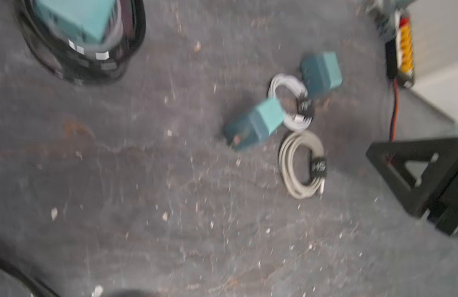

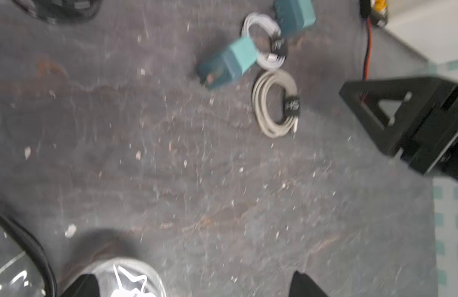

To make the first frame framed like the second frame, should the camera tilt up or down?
down
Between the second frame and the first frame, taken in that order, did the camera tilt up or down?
up
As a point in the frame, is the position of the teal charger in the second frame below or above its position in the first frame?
above
